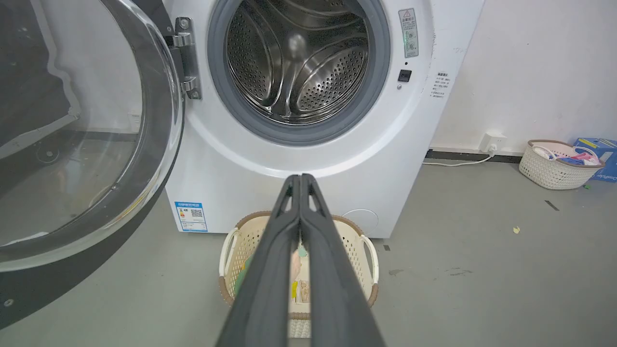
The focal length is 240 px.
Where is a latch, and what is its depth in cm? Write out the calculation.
Pixel: (183, 40)
Edges: (179, 17), (190, 97)
Size in the image = sqrt((190 - 179)**2 + (97 - 17)**2) = 81 px
Actual size ~ 13.7 cm
Distance from the camera = focal length * actual size / size in the image = 240 * 13.7 / 81 = 40.6 cm
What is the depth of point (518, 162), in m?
1.186
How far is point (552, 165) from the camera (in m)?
0.980
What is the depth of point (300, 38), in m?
0.722
